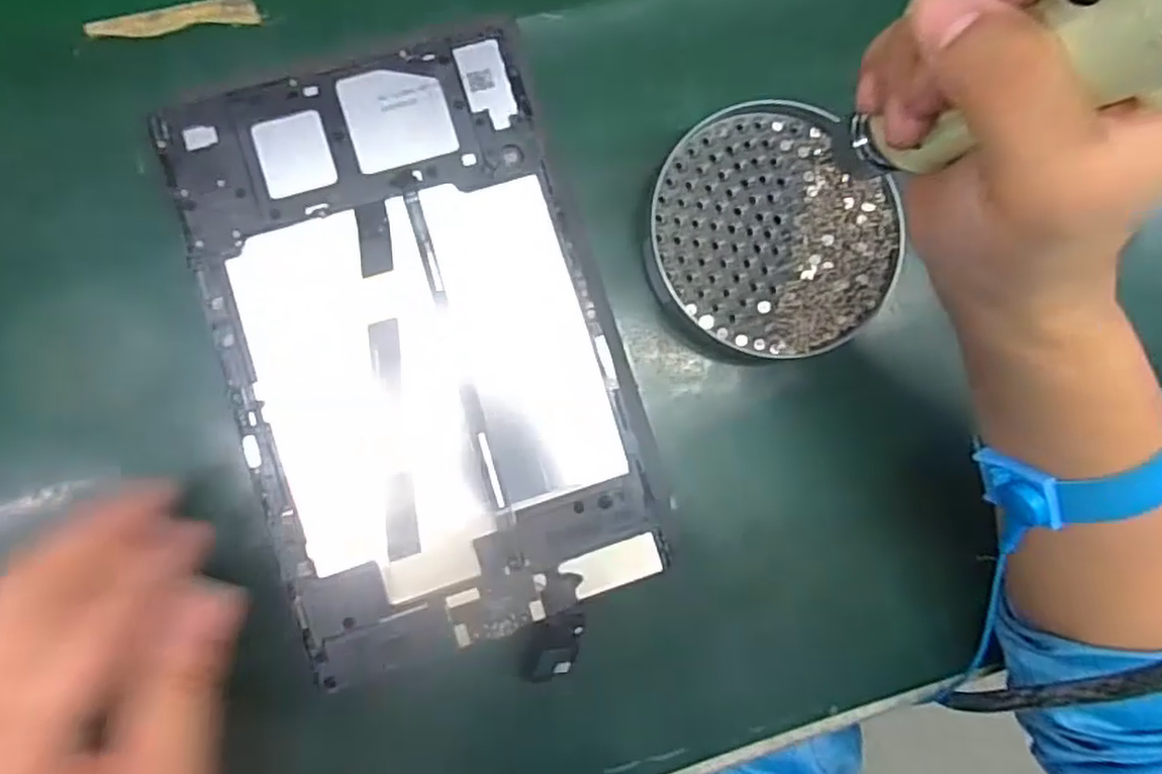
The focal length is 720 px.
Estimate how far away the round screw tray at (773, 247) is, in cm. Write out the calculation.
Edge pixels: (773, 100), (773, 362)
Physical size ≈ 12.0 cm
Apparent size = 362 - 100 = 262 px
Depth = focal length · physical size / apparent size = 720 · 12.0 / 262 = 33.0 cm
